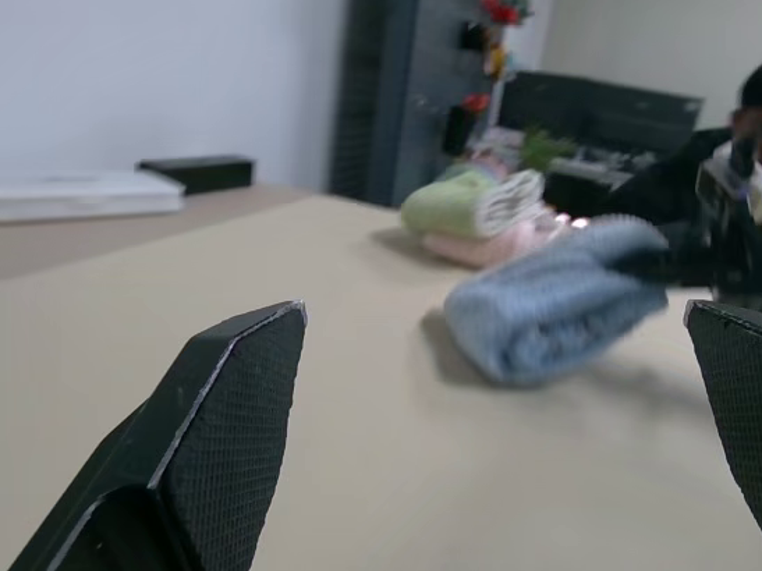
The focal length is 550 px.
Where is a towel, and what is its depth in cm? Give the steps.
Pixel: (539, 315)
Edge pixels: (541, 250), (592, 357)
Span in the image = √((592 - 541)² + (357 - 250)²) = 119 px
Physical span ≈ 8.0 cm
Depth = focal length × physical span / span in the image = 550 × 8.0 / 119 = 37.0 cm
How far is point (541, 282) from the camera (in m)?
0.366
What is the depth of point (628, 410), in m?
0.350
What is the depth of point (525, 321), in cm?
34.9
